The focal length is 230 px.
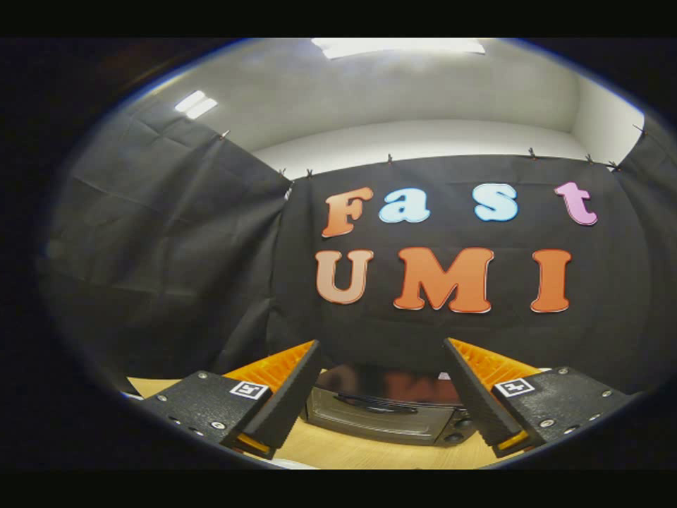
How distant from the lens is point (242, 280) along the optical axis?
3.710ft

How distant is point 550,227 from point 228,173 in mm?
1438

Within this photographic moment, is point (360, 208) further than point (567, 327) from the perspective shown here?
Yes

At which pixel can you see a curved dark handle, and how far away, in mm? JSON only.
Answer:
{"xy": [375, 406], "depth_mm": 304}

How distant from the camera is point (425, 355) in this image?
78.2 cm

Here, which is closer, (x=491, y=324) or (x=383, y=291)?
(x=491, y=324)

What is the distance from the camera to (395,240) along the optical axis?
0.973m

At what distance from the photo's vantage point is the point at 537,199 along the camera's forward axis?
663 mm

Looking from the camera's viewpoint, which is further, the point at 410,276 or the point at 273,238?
the point at 273,238

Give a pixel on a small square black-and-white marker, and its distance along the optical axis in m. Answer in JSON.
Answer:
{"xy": [248, 389], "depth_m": 0.077}

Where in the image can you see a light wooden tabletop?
[363, 451]

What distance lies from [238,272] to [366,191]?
2.608 ft

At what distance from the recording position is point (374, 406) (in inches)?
12.04

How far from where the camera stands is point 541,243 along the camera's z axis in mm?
631

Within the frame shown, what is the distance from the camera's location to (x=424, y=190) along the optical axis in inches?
37.47

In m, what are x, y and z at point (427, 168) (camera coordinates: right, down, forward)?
(0.400, -0.472, 0.971)

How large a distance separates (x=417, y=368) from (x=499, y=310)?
1.390ft

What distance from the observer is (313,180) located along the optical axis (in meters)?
1.333

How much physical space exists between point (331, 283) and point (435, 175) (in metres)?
0.764

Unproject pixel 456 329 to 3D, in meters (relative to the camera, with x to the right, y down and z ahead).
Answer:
(0.437, 0.329, 0.747)
